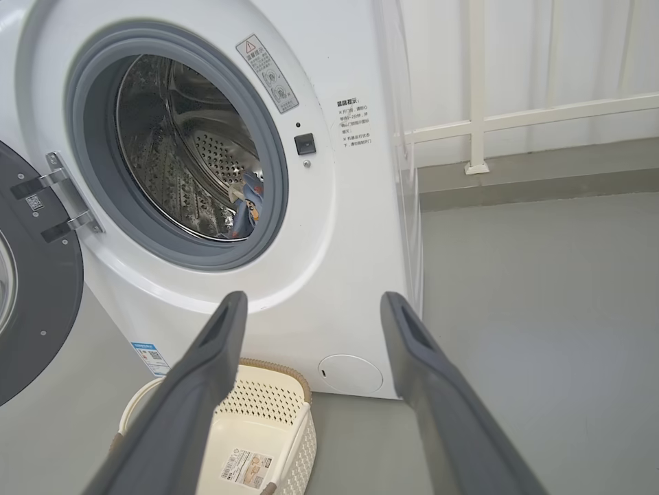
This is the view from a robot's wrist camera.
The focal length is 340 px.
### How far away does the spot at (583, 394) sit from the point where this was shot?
~53.1 cm

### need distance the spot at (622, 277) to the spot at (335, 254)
~68.5 cm

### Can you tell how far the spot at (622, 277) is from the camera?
~73.5 cm

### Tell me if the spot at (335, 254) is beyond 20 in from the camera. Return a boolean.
false

